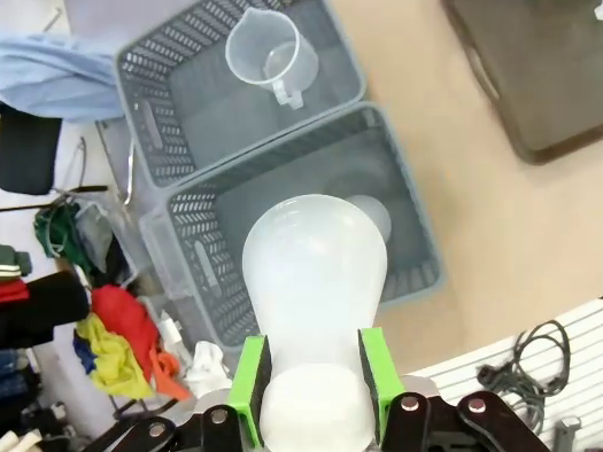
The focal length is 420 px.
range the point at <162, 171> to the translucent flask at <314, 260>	43 cm
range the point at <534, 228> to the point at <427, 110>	22 cm
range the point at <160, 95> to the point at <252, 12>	23 cm
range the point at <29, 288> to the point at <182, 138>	102 cm
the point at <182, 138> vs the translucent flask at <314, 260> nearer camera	The translucent flask at <314, 260>
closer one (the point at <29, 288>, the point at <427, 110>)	The point at <427, 110>
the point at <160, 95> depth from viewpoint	61 cm
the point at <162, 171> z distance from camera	55 cm
